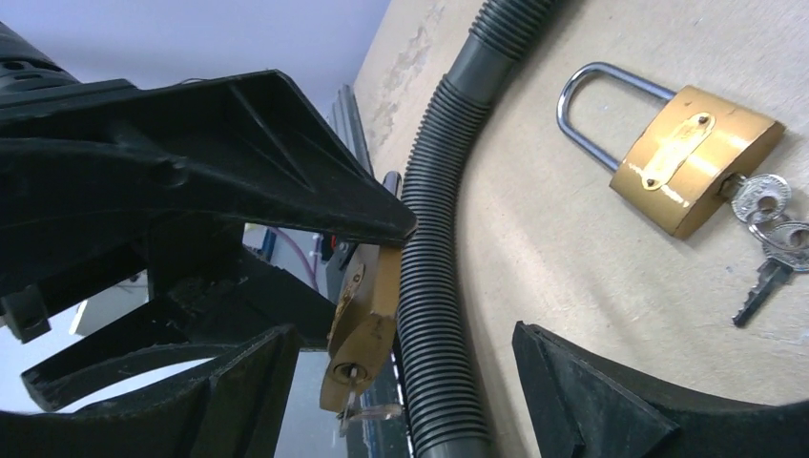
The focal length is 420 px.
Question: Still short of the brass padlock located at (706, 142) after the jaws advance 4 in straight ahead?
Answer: no

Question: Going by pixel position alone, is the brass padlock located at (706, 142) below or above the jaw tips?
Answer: above

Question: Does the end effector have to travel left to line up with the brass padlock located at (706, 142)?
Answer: no

